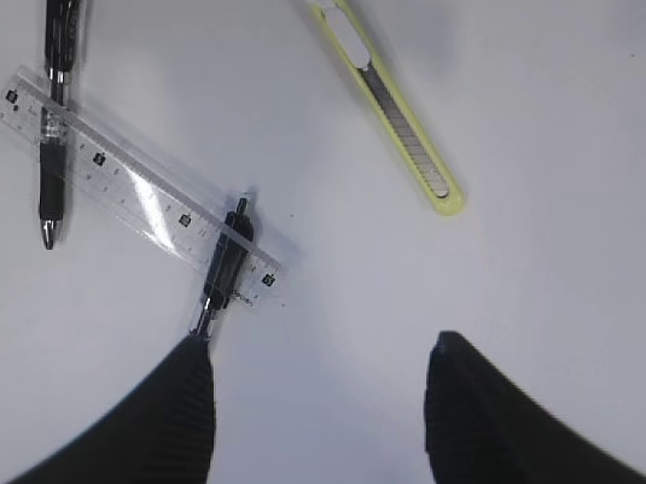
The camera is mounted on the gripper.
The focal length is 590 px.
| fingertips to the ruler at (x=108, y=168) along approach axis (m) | 0.175 |
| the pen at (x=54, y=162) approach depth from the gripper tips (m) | 0.179 |
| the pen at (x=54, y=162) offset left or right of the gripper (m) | left: 0.122 |
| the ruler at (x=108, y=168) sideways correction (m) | left: 0.096 |
